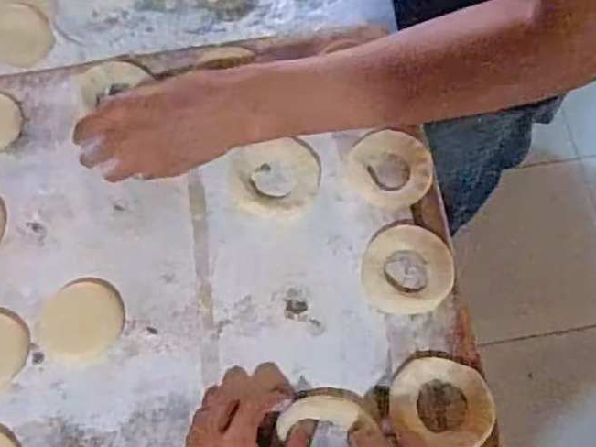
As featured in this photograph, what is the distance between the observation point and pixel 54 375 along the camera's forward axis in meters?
0.546

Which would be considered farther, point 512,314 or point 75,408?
point 512,314

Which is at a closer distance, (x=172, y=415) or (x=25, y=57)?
(x=172, y=415)

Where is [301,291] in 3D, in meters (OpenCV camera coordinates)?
(0.003, 0.057, 0.571)

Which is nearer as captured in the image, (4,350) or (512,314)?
(4,350)

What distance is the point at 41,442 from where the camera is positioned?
0.526m

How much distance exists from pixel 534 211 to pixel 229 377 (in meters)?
1.162

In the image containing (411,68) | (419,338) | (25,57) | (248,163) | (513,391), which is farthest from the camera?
(513,391)

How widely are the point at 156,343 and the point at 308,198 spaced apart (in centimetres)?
17.8

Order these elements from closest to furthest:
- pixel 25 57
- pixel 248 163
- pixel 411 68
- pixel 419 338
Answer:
pixel 411 68
pixel 419 338
pixel 248 163
pixel 25 57

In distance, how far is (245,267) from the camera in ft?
1.902

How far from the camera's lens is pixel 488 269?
158.2cm

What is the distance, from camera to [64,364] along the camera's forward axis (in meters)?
0.548

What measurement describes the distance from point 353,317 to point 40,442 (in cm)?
26.1

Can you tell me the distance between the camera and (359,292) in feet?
1.871

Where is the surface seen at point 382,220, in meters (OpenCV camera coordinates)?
(0.073, -0.003, 0.594)

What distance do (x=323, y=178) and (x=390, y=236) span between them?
79 mm

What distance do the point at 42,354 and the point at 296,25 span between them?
1.324 feet

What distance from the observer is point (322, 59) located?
0.530 meters

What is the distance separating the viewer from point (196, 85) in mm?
543

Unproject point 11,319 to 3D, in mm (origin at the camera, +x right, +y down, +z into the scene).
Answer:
(-236, 79, 566)

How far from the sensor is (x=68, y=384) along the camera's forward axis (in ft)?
1.778

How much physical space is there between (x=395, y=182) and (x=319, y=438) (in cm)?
22.7
